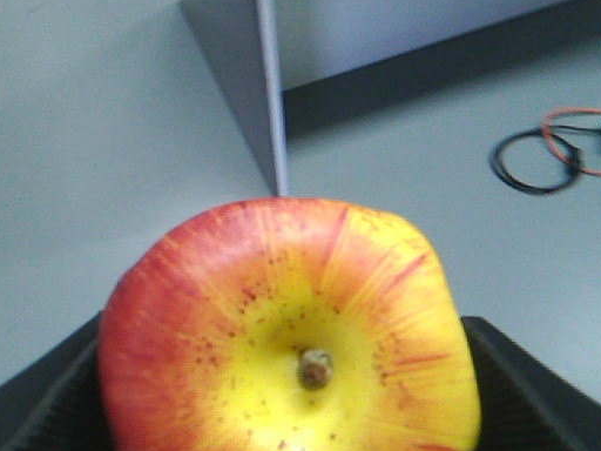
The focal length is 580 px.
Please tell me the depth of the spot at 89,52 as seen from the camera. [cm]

around 157.9 centimeters

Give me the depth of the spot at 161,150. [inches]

around 54.9 inches

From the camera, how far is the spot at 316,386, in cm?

around 9.8 centimeters

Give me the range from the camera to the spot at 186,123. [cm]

around 143.7 centimeters

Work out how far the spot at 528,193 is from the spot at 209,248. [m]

around 1.328 meters

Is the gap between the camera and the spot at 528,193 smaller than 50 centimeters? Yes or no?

no

